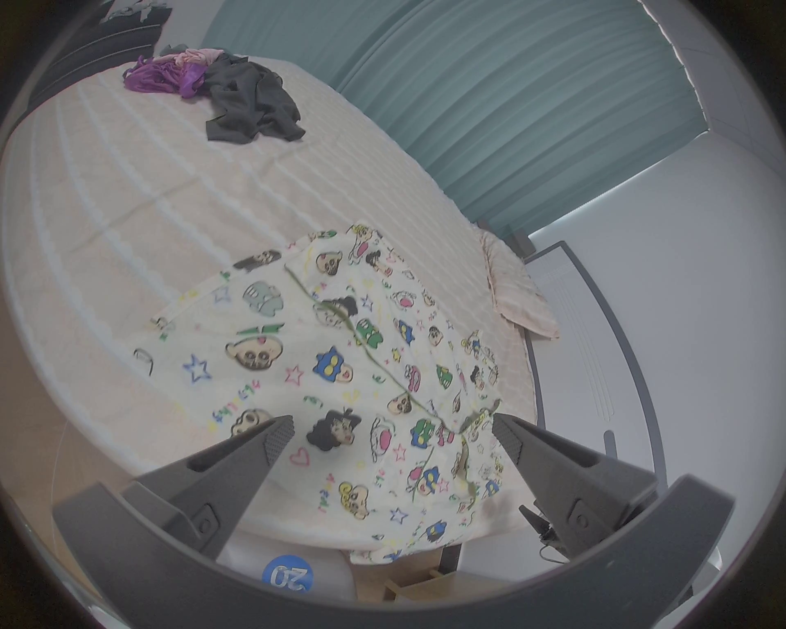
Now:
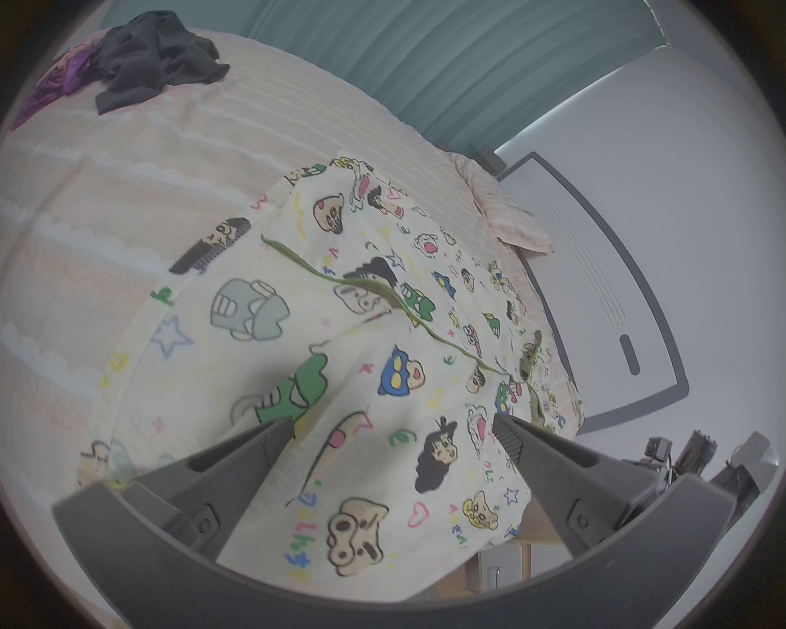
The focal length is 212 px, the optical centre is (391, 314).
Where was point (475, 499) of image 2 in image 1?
[355, 488]
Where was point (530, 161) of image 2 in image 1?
[557, 249]
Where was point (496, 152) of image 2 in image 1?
[530, 237]
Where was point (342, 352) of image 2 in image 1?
[301, 336]
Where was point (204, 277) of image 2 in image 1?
[248, 274]
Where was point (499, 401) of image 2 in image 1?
[417, 433]
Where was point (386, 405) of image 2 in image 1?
[313, 378]
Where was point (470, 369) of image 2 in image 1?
[395, 394]
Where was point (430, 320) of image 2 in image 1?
[374, 347]
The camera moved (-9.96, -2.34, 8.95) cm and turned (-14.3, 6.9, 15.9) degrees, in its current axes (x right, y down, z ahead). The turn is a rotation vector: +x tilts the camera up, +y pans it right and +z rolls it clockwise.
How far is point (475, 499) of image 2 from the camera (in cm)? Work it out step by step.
Same point in image 1: (355, 488)
Lens distortion: too large to triangulate
Estimated depth ≈ 15.5 cm
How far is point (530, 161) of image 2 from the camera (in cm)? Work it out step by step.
Same point in image 1: (557, 249)
Lens distortion: too large to triangulate
Estimated depth ≈ 97.3 cm
